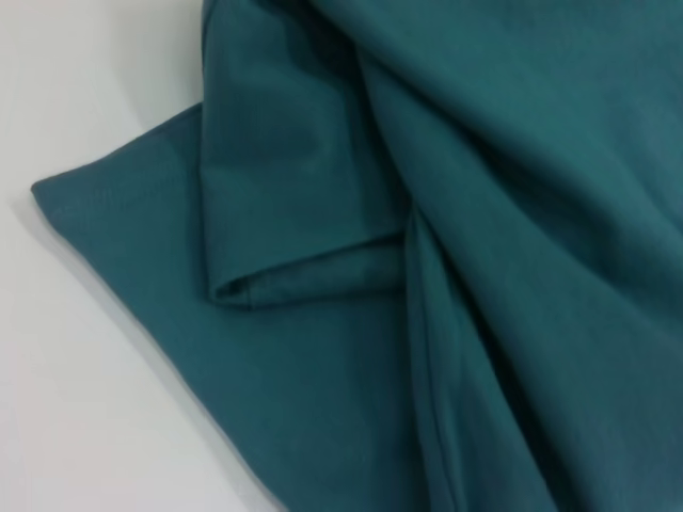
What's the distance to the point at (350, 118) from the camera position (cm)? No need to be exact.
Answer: Approx. 26 centimeters.
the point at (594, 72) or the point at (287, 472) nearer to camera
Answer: The point at (287, 472).
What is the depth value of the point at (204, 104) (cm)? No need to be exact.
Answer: Approx. 25 centimeters.
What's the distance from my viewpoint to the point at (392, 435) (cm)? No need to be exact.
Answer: Approx. 21 centimeters.
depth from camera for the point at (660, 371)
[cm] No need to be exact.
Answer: Approx. 21 centimeters.
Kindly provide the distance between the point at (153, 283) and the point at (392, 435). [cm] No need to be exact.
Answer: Approx. 10 centimeters.
